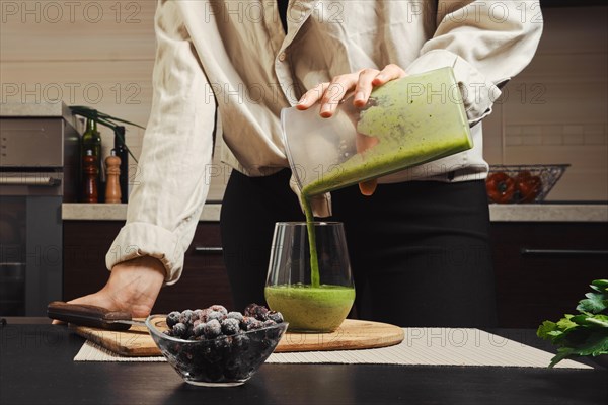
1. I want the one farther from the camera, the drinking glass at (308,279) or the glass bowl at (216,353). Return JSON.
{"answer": "drinking glass"}
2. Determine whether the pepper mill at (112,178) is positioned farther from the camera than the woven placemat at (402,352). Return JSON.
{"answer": true}
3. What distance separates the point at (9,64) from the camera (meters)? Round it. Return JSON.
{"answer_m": 3.01}
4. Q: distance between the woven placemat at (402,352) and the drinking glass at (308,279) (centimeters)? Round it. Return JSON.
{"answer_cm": 14}
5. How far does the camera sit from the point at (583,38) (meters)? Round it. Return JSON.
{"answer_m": 2.80}
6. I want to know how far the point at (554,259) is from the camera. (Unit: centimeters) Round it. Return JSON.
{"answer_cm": 227}
